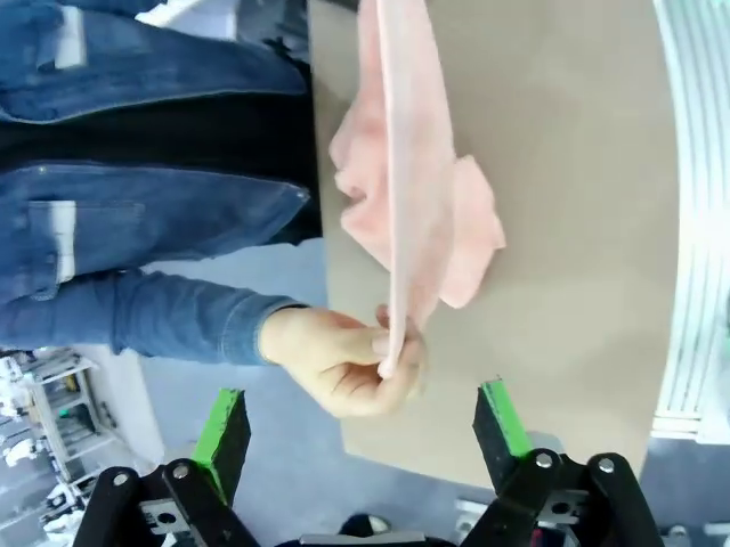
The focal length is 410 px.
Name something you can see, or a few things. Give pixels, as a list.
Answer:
- salmon-pink towel [416, 205]

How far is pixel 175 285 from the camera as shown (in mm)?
461

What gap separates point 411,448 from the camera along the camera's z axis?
0.758 metres

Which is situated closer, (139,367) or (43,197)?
(43,197)

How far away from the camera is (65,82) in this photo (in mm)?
378

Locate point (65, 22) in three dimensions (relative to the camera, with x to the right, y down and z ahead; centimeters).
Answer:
(-38.3, -33.2, 35.4)

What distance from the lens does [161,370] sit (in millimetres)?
2905

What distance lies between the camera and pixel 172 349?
1.419ft

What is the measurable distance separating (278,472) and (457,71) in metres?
2.496

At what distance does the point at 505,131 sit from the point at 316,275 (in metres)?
1.435

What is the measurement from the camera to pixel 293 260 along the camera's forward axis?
6.470 ft

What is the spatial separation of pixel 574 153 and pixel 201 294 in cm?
51.9

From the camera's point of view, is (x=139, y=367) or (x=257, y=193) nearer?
(x=257, y=193)

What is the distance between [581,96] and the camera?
1.599ft

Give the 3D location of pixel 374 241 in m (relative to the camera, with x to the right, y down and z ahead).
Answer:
(0.019, -0.065, 0.694)

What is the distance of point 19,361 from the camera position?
345.6cm

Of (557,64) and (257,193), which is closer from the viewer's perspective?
(557,64)

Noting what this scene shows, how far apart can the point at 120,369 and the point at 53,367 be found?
1.252m
